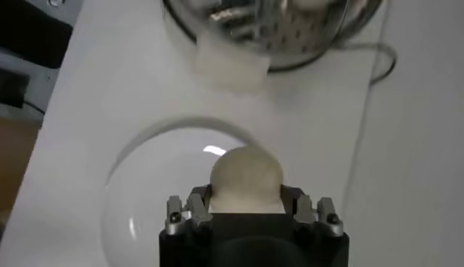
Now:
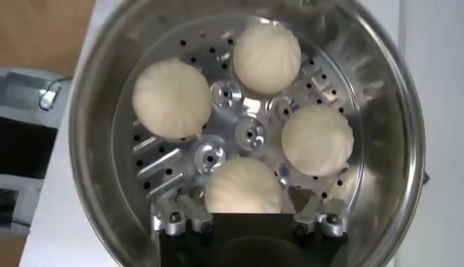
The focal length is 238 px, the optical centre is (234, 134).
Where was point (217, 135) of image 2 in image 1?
out of view
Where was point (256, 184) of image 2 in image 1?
out of view
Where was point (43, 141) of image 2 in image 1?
[55, 32]
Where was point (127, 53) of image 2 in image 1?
out of view
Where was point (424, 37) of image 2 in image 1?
out of view
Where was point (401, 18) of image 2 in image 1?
out of view
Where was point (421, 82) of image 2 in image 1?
out of view
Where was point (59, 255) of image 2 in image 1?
[90, 74]
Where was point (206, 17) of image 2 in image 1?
out of view
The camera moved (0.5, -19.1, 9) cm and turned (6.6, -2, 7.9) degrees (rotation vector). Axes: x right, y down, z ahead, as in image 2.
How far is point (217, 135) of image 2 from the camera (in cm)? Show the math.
Match in image 1: out of view, so can't triangulate
Estimated depth: about 24.9 cm
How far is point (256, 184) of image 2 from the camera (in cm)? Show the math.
Match in image 1: out of view, so can't triangulate
Estimated depth: about 23.7 cm
